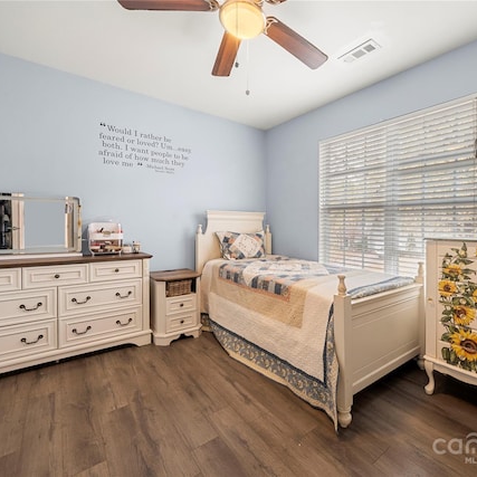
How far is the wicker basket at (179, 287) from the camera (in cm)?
280.9
